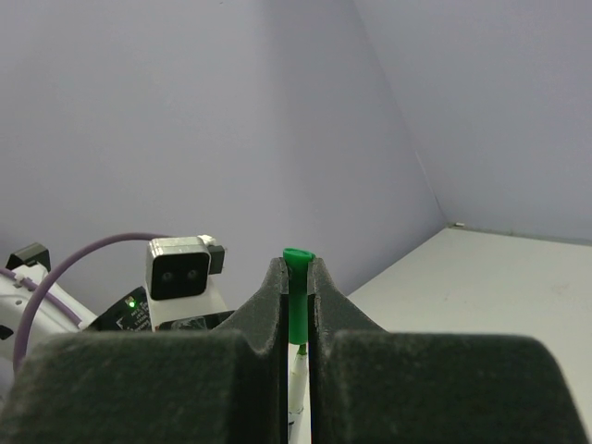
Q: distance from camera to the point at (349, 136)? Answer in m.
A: 0.843 meters
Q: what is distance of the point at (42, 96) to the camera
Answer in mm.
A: 645 millimeters
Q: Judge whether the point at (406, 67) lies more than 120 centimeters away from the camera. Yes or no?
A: no
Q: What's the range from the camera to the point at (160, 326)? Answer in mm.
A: 250 millimeters
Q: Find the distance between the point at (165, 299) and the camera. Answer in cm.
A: 27.1 centimeters
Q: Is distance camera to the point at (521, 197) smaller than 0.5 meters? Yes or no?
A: no
